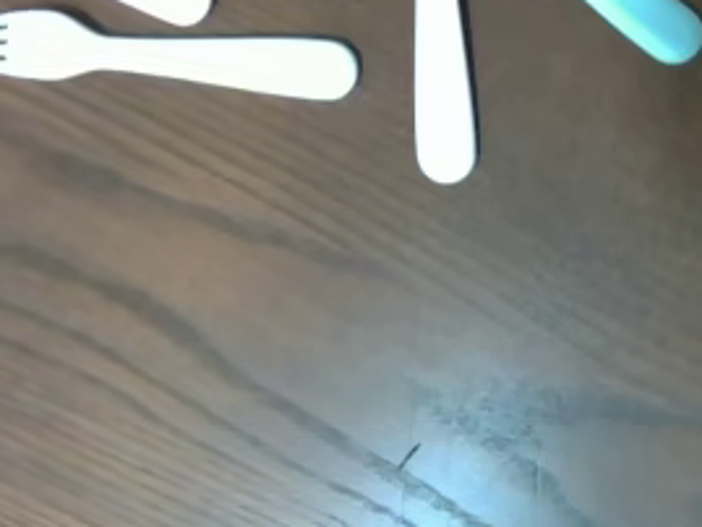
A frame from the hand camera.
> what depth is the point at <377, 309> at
Approximately 33.6 cm.
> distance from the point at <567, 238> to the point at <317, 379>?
Approximately 11.3 cm.
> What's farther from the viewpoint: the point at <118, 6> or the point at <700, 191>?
The point at <118, 6>.
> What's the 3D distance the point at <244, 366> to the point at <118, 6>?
Approximately 15.0 cm.
